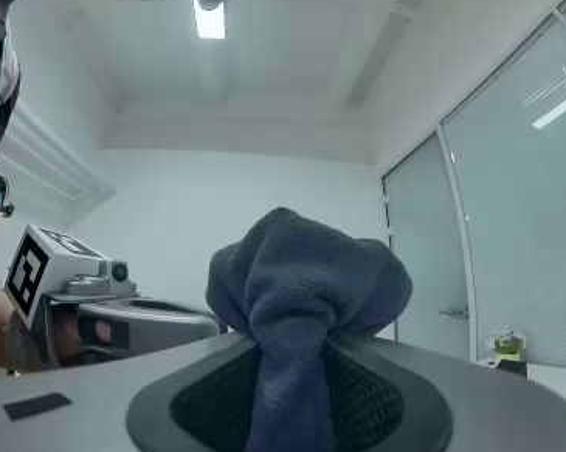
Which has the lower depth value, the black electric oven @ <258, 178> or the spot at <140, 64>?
Not found
